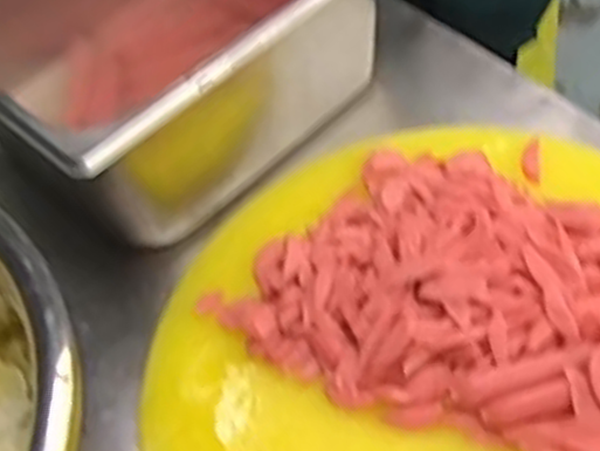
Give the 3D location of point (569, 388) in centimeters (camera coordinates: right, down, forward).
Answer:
(14.8, 8.9, 48.1)

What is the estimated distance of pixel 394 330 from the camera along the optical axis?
1.680ft

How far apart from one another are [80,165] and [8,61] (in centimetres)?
21.7

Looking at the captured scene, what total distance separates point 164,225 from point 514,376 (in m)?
0.256

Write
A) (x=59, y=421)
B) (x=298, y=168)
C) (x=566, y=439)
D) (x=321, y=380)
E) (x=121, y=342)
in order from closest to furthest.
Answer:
(x=59, y=421) < (x=566, y=439) < (x=321, y=380) < (x=121, y=342) < (x=298, y=168)

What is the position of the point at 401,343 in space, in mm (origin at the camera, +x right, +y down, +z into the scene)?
(59, 68, 511)

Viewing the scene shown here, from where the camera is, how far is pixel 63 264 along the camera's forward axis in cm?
62.1

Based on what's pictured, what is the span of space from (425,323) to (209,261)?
17.9 cm

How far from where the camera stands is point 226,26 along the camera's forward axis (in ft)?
2.363

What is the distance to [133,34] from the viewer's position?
73.2 centimetres

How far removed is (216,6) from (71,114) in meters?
0.164

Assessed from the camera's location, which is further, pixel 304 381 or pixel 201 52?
pixel 201 52

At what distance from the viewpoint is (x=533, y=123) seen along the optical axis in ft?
2.184

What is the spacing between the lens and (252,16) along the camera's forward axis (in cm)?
72.5

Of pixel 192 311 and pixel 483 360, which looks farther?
pixel 192 311

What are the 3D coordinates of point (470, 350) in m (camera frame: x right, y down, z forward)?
(0.097, 0.071, 0.499)

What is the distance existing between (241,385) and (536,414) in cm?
17.0

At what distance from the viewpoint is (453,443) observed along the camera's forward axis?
492 millimetres

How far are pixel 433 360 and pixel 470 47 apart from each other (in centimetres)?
32.9

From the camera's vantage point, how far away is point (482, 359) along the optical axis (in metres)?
0.497

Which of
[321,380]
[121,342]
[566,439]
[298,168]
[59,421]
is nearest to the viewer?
[59,421]

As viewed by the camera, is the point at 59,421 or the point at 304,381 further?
the point at 304,381

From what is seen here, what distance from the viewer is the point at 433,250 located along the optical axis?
51.9cm
